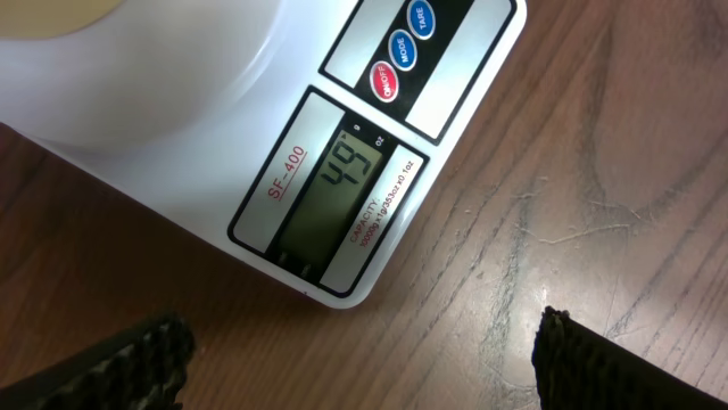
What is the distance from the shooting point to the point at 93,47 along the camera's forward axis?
12.6cm

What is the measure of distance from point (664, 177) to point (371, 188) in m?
0.136

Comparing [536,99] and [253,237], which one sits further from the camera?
[536,99]

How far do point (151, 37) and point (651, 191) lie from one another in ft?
0.705

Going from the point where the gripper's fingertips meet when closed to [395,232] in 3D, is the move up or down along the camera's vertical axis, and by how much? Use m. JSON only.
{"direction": "up", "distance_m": 0.023}

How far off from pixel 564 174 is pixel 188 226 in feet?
0.534

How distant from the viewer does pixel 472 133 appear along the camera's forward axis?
0.546 feet

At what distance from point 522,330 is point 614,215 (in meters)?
0.067

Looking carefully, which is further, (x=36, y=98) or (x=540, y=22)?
(x=540, y=22)

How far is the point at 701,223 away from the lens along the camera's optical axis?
16.8cm

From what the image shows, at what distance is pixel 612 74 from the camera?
0.166 m

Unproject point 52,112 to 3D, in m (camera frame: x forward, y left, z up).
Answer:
(0.128, 0.110, 0.033)

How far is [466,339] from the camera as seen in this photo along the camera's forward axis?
0.554ft

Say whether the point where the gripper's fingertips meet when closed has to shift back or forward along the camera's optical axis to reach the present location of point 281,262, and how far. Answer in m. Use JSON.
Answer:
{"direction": "forward", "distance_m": 0.052}

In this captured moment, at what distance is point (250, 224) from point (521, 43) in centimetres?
14.2

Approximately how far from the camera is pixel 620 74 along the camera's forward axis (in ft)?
0.545

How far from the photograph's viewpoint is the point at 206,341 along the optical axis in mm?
169

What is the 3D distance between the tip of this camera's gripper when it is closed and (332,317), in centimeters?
7.7

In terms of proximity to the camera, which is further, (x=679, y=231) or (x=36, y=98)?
(x=679, y=231)

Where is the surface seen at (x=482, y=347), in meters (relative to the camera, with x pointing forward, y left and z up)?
(0.169, -0.053, -0.065)

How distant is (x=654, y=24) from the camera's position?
0.166 meters

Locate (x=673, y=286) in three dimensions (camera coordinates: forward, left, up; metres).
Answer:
(0.168, -0.142, -0.037)

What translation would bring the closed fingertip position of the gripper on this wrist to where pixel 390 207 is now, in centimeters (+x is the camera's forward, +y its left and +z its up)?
(5.6, -1.1, 3.3)

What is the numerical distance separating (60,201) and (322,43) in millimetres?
139

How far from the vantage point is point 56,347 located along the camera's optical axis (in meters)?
0.168
